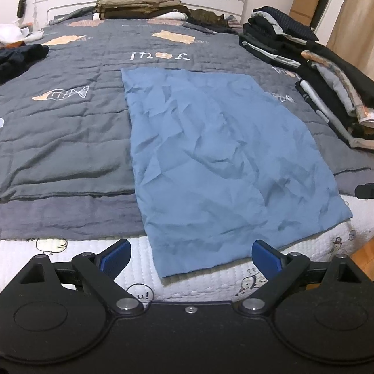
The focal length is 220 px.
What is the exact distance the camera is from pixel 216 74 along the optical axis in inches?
21.76

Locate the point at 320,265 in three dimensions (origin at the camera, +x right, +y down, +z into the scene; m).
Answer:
(0.064, 0.037, 0.084)

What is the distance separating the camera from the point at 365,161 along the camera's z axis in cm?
44.7

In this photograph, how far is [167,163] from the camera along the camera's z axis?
0.283m

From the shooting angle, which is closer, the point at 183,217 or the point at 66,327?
the point at 66,327

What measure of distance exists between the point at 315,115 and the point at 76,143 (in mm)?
608

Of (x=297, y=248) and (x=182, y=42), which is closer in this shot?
(x=297, y=248)

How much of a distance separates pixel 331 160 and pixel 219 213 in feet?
1.074

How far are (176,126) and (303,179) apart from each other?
23.2 centimetres

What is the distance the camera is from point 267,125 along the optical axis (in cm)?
41.2

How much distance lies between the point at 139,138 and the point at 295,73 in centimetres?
89.6

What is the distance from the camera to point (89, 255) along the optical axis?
0.325 feet

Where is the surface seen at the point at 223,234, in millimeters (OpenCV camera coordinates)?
(44, 58, 255)

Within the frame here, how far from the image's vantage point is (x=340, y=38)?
1.077 metres

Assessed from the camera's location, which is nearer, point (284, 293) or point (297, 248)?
point (284, 293)

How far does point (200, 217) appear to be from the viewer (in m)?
0.257

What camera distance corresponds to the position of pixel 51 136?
29.5 cm
